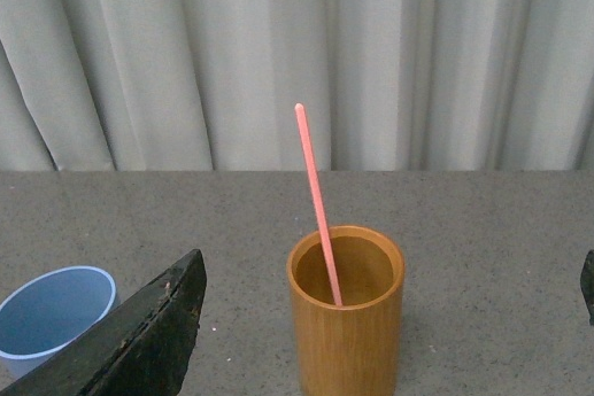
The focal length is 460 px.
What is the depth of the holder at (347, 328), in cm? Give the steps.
Physical span: about 7.0 cm
Edges: (294, 324), (399, 324)
Apparent span = 399 - 294 = 105 px
Depth = focal length * physical span / apparent span = 460 * 7.0 / 105 = 30.7 cm
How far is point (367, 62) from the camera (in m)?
0.594
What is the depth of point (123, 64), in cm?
56.1
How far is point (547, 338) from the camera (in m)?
0.410
